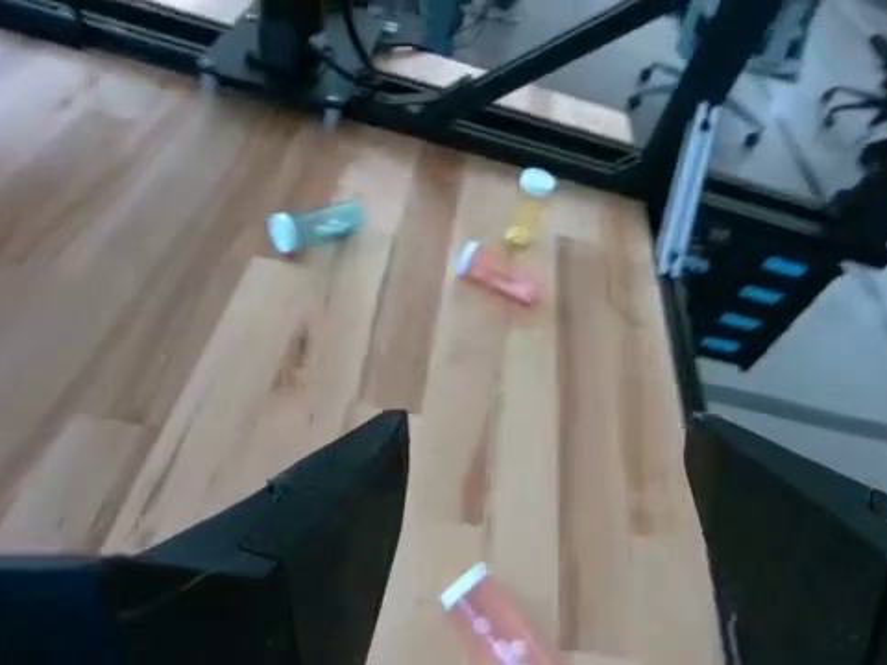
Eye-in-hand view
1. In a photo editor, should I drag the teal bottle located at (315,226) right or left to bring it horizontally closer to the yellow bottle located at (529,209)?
Right
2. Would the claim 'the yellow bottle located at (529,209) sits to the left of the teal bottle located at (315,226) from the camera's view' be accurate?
No
